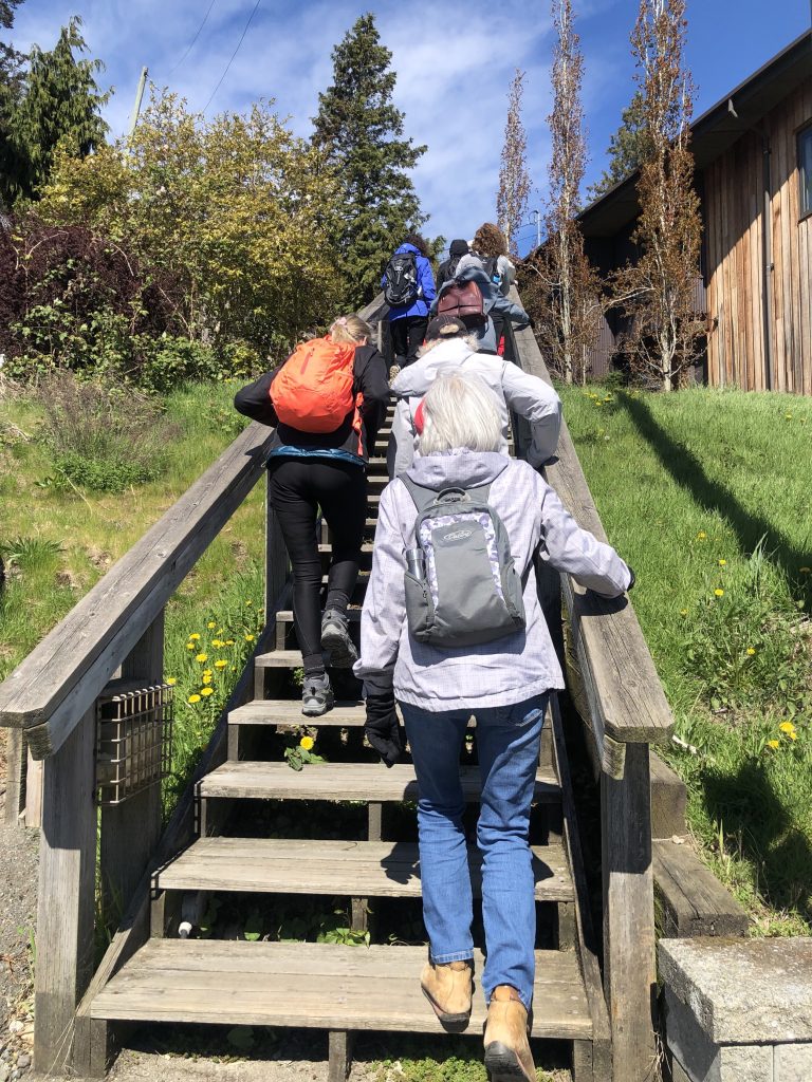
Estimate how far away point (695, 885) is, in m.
2.35
